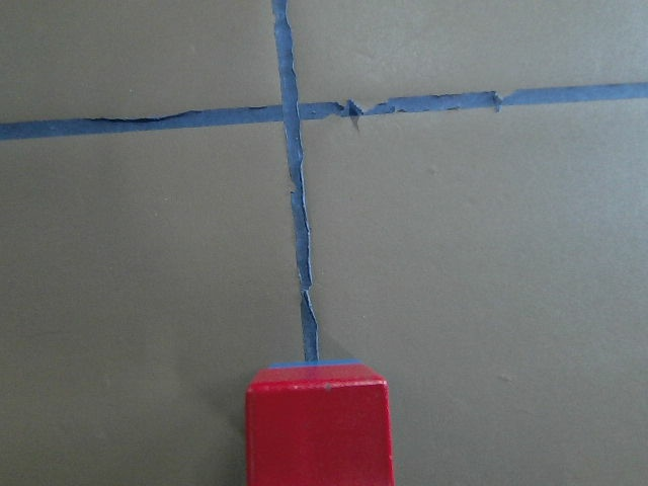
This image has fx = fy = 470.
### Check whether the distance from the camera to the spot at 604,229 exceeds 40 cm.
No.

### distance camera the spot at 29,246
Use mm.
Maybe 257 mm.

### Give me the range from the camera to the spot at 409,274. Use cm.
Approximately 27.0 cm.

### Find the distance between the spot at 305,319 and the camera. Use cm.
It's roughly 26.3 cm from the lens.

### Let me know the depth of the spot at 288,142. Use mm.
Looks like 276 mm.

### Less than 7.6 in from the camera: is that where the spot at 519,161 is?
No.

